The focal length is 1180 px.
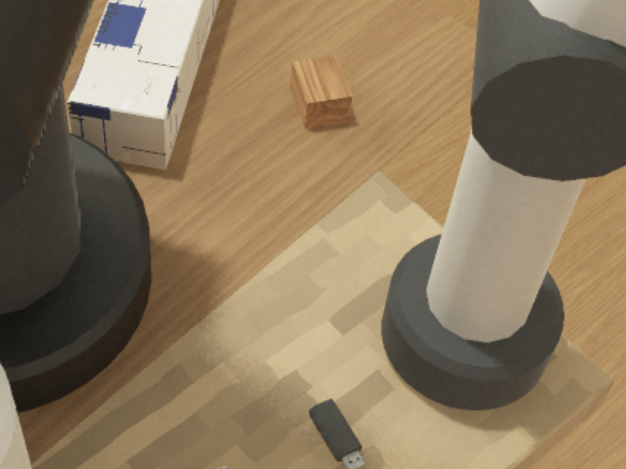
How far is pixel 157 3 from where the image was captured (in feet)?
1.953

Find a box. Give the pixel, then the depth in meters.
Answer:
(161, 10), 0.592 meters

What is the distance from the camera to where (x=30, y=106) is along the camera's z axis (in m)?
0.355

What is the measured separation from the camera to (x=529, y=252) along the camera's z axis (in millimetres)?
447

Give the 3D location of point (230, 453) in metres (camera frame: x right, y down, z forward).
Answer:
(-0.035, 0.092, 0.498)

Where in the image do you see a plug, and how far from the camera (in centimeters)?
(337, 434), 49.9 centimeters

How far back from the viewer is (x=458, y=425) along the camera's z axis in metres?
0.514

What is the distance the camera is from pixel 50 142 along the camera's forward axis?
43.6 cm

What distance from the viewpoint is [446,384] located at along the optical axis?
19.75 inches

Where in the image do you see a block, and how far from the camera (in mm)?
(320, 91), 595 mm

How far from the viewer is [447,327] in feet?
1.641

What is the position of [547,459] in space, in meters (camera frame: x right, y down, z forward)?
(0.244, 0.234, 1.244)

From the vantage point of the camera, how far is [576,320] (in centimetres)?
134.8
